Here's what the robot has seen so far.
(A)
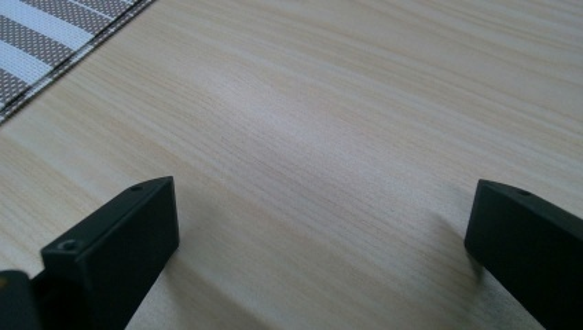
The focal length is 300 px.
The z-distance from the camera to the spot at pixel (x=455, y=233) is 98 millimetres.
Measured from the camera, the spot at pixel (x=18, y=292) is 44 millimetres away.
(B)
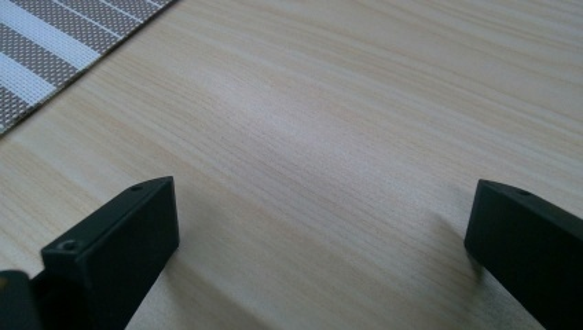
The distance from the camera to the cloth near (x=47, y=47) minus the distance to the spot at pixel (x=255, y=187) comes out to 28 millimetres.
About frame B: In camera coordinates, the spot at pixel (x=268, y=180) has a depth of 106 millimetres.
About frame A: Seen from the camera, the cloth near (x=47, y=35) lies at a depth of 136 millimetres.
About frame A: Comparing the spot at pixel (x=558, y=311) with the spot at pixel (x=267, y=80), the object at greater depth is the spot at pixel (x=267, y=80).
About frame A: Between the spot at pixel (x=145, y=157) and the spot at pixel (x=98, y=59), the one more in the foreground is the spot at pixel (x=145, y=157).
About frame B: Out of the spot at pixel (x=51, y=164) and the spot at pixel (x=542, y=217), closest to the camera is the spot at pixel (x=542, y=217).
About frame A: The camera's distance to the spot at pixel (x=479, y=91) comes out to 124 millimetres.
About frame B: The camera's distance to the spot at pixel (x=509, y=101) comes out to 122 millimetres.
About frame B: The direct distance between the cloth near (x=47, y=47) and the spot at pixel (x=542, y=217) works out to 187 millimetres.
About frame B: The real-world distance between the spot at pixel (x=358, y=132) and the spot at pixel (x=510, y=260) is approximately 63 millimetres.
